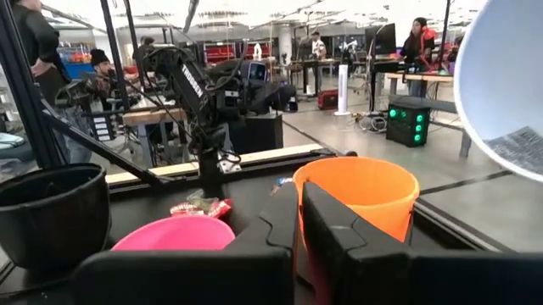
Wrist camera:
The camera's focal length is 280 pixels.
Find the distance between point (425, 109) and the camera. Tell me briefly.
Its depth is about 321cm.
From where this photo was taken, how far away is point (170, 29)? Tell me briefly.
Maybe 428cm.
Tell me the distance between point (130, 123) and point (54, 241). Tell me briefly.
Roughly 166cm in a straight line.
Check whether the distance from the camera to point (54, 241) exceeds 70cm. Write 1 for yes and 0 for no.
0
Which is further off, point (411, 95) or point (130, 123)? Tell me briefly.
Point (411, 95) is farther.
How far into the scene is point (442, 100), counting from the camera? Tell me briefly.
320cm, roughly.
